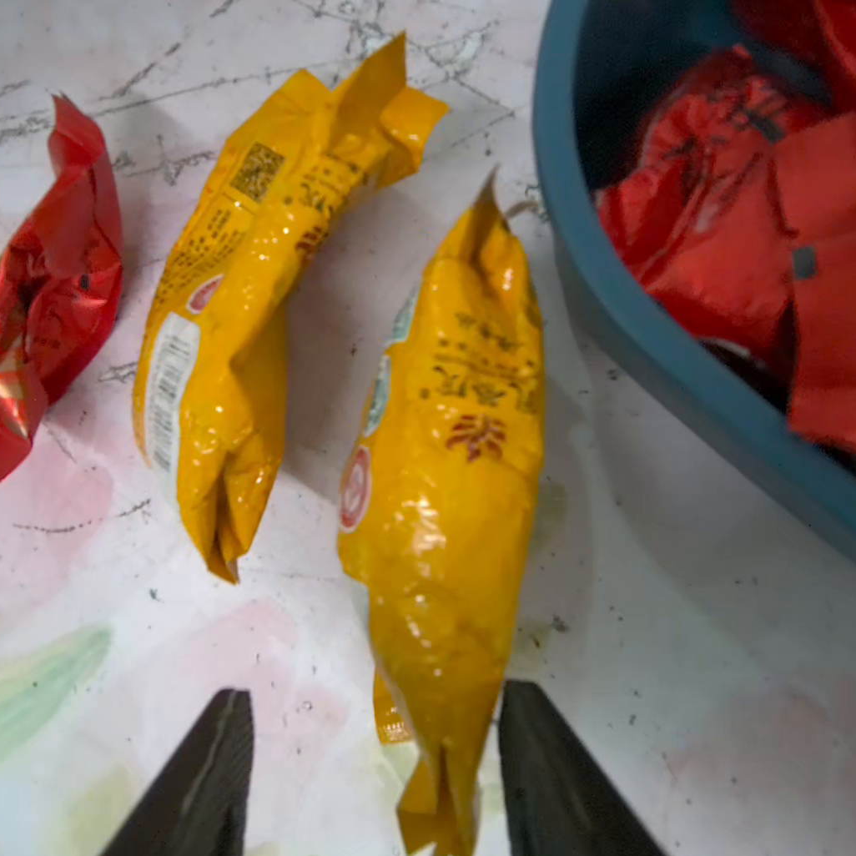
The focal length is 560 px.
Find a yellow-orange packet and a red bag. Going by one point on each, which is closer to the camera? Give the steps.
Yellow-orange packet: pixel (441, 475), depth ~ 9.6 cm
Red bag: pixel (24, 329), depth ~ 14.9 cm
Comparison: 9.6 < 14.9
Closer to the camera: yellow-orange packet
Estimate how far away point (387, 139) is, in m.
0.12
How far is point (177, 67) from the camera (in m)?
0.18
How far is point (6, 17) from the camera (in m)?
0.19
